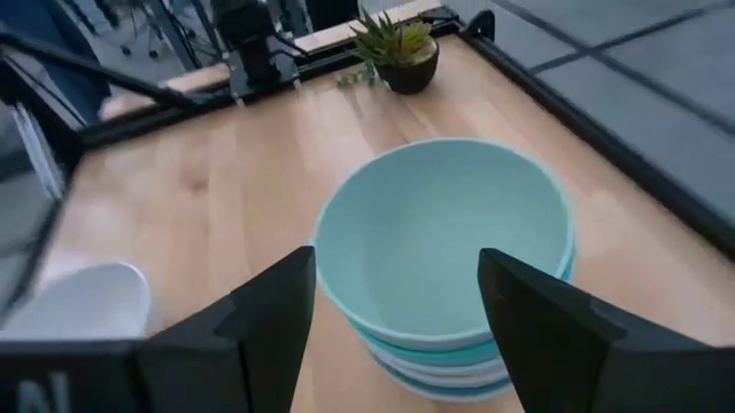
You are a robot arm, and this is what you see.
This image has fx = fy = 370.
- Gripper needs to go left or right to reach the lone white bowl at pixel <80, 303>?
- left
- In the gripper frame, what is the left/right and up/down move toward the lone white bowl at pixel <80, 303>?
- 29.9 cm to the left, 16.8 cm down
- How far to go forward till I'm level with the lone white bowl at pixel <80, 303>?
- 21.5 cm
